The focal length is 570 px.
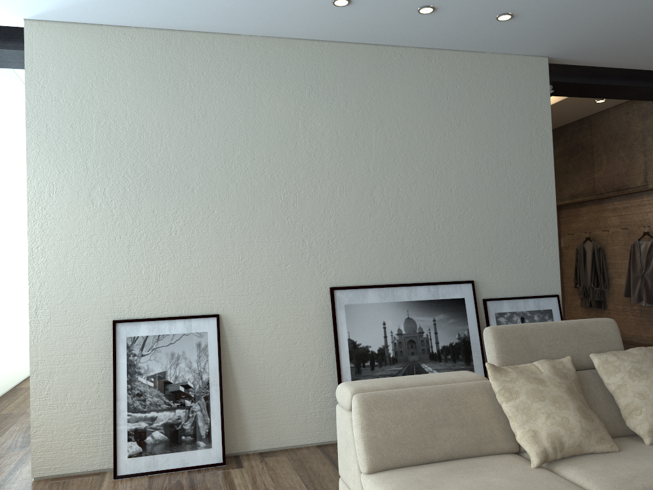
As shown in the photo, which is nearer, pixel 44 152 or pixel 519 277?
pixel 44 152

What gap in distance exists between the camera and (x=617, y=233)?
658 centimetres

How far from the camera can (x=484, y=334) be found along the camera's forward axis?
9.67ft

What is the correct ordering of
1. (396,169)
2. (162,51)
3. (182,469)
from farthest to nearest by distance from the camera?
(396,169) > (162,51) > (182,469)

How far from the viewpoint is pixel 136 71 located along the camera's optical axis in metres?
3.90

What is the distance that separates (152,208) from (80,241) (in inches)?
20.1

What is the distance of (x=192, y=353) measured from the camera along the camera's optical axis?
152 inches

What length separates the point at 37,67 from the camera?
12.3 feet

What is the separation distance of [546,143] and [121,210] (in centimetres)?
342

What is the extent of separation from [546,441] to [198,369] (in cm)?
228

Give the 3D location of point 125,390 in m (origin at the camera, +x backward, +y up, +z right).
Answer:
(-3.69, -0.95, -1.31)

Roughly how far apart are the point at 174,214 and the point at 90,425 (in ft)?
4.92

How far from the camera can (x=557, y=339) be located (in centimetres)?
296

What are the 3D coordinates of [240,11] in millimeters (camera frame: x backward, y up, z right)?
(-3748, 1545, -569)

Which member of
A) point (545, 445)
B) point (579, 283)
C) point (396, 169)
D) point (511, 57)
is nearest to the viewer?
point (545, 445)

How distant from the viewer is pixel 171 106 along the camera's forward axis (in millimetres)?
3953

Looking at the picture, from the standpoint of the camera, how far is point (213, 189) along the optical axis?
400 cm

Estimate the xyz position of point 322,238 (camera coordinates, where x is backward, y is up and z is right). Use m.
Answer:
(-4.19, 0.04, -0.03)

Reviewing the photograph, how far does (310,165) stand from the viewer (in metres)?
4.20

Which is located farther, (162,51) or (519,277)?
(519,277)

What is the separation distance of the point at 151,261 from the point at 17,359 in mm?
4301

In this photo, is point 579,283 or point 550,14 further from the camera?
point 579,283

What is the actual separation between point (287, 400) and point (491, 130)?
268 centimetres
